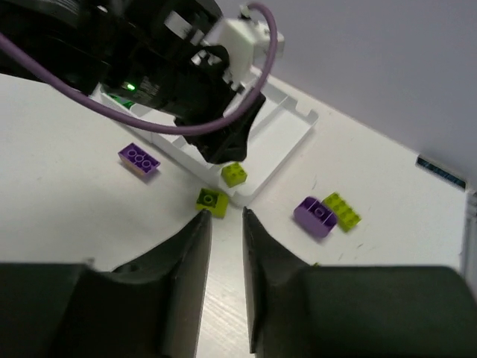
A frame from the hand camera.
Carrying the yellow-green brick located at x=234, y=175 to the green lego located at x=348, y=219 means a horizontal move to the right in the frame.
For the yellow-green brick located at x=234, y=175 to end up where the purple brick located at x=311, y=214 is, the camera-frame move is 0.12 m right, 0.06 m down and 0.04 m back.
